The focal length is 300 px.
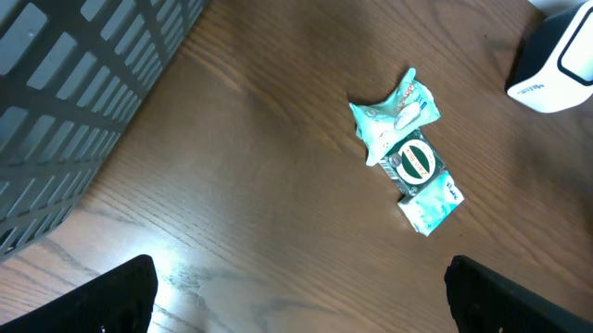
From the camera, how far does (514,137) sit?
443 millimetres

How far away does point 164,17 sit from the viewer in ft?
0.778

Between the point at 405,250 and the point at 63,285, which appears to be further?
the point at 405,250

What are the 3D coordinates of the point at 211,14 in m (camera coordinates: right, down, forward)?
(-0.100, -0.175, 0.341)

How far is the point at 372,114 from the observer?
349 mm

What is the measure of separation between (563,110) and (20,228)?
675 mm

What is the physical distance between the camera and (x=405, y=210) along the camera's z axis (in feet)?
1.238

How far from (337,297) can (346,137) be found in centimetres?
20.2

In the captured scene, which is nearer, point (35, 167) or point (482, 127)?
point (35, 167)

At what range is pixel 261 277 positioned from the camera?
35.5 centimetres

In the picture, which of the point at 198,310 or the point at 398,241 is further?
the point at 398,241

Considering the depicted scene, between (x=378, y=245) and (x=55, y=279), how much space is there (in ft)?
1.191

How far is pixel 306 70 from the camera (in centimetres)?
36.7

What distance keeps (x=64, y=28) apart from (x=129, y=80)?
11.5 cm

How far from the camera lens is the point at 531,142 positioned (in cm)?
45.1

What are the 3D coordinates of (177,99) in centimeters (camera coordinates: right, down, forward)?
(-13.5, -7.6, 33.2)

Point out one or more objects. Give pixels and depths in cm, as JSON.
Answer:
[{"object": "scanner", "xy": [561, 55], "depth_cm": 37.7}]

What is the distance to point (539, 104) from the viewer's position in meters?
0.434
